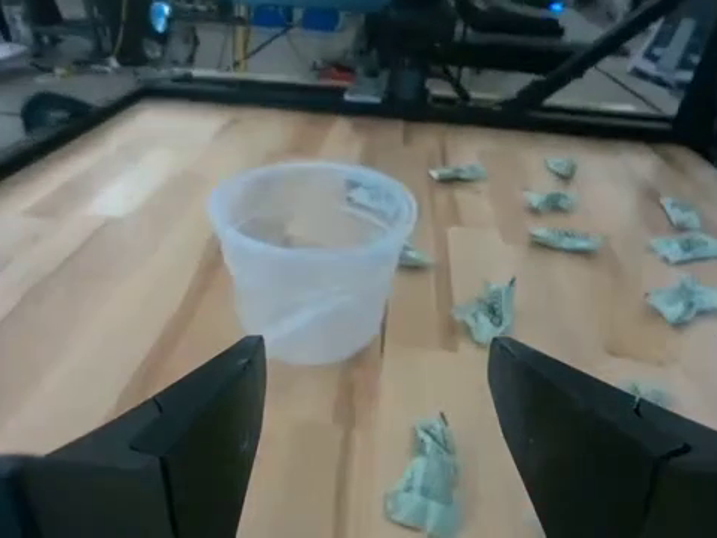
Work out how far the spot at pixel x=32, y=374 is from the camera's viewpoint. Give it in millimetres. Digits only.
237
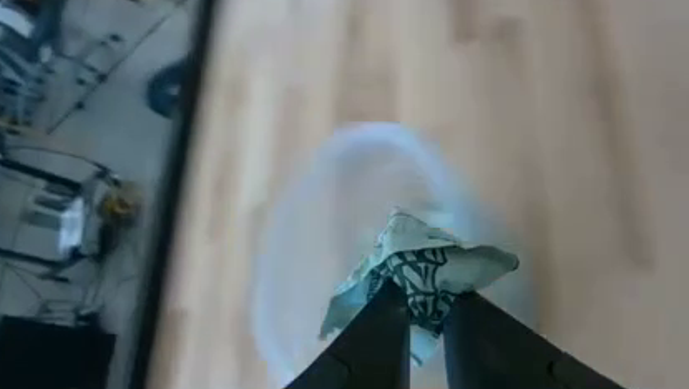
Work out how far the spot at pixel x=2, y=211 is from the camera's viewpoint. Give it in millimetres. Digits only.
3615
